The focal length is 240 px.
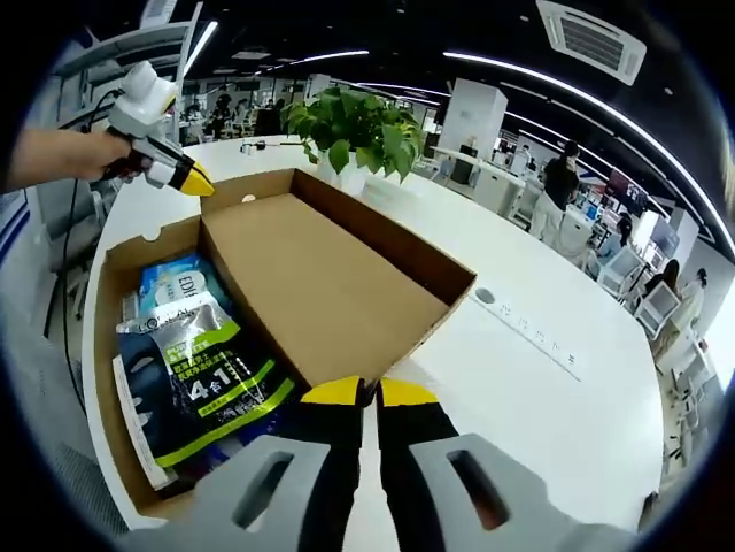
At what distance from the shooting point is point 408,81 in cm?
467.4

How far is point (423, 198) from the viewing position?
0.758m

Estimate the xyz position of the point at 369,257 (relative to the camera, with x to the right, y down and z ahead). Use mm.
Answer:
(0, -15, 245)

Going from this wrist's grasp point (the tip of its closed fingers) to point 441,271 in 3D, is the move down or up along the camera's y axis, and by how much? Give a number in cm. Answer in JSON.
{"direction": "up", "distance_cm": 5.6}

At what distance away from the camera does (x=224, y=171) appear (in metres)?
0.677

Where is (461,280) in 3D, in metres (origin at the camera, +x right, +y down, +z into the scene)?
(0.081, 0.007, 0.201)

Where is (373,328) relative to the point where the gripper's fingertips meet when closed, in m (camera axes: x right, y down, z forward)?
(-0.008, -0.013, 0.052)

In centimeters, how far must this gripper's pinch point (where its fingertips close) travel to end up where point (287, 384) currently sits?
7.2

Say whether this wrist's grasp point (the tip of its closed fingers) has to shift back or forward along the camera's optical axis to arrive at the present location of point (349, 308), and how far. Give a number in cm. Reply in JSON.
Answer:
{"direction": "forward", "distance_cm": 6.4}

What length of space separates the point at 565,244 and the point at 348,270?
282.8cm

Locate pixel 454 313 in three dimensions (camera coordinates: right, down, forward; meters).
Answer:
(0.127, 0.061, 0.343)

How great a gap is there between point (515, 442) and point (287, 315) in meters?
0.278

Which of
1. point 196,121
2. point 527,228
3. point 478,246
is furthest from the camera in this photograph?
point 196,121

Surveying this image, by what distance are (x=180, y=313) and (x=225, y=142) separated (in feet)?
4.764

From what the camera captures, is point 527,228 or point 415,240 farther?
point 527,228

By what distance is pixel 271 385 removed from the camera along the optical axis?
14.3 cm

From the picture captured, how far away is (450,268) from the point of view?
0.205 m

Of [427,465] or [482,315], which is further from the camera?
[482,315]

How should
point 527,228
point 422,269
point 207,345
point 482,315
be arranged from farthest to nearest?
point 527,228 → point 482,315 → point 422,269 → point 207,345

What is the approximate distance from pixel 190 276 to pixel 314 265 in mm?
172

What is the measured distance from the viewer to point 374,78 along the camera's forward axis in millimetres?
4915

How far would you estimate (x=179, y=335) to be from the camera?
0.513 feet

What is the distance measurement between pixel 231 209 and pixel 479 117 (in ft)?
18.419

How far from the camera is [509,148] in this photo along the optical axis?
485.7 centimetres

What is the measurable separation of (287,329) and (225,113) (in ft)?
21.120

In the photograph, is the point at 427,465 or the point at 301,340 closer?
the point at 427,465

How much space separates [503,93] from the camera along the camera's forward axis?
370.3 cm
